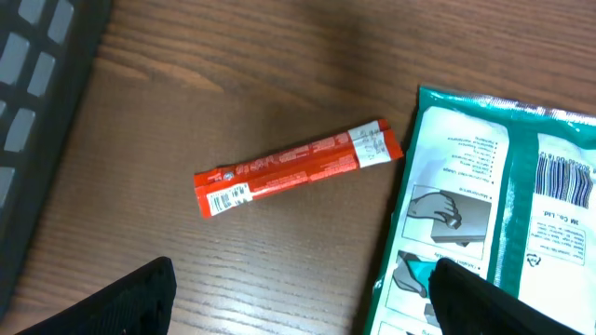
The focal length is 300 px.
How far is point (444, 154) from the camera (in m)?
0.21
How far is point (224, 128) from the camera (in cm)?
23.8
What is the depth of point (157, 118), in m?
0.24
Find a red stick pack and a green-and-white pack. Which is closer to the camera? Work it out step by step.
Red stick pack: pixel (230, 185), depth: about 22.9 cm
Green-and-white pack: pixel (495, 208), depth: about 19.9 cm
Depths: 19.9 < 22.9
Answer: green-and-white pack
